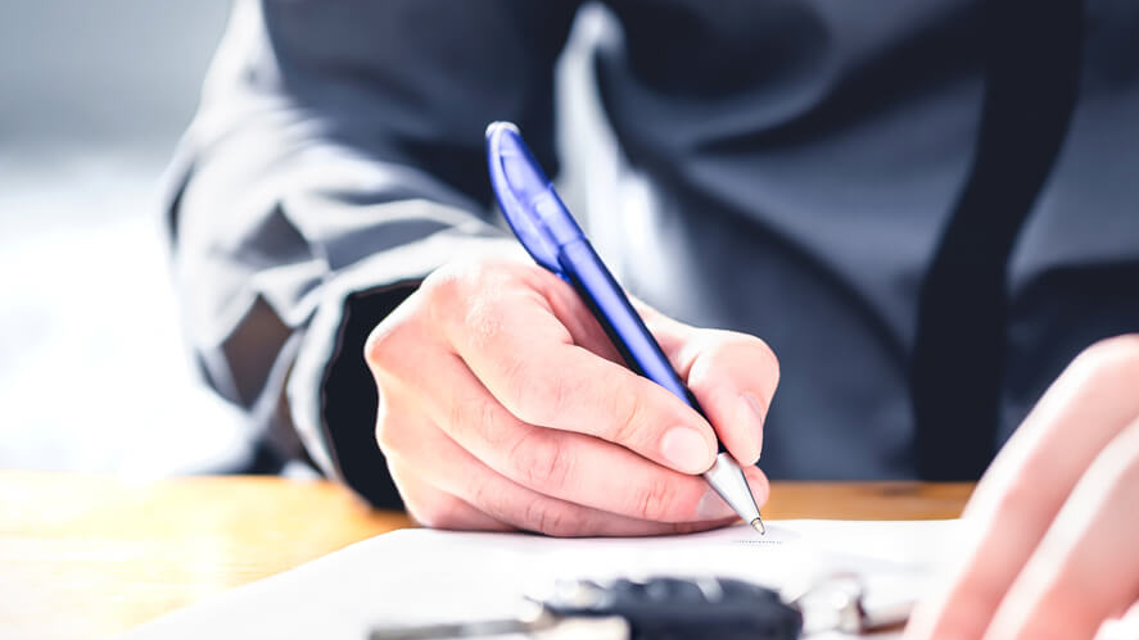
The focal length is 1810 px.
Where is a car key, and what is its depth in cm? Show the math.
Pixel: (634, 622)
Edges: (369, 635), (799, 616)
Size in pixels = sqrt((799 - 369)**2 + (635 - 616)**2) = 430 px
Real size ~ 10.8 cm
Depth = focal length * real size / size in pixels = 1810 * 10.8 / 430 = 45.5 cm
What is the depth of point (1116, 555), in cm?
42.4
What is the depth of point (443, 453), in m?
0.635
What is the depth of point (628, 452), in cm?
61.7
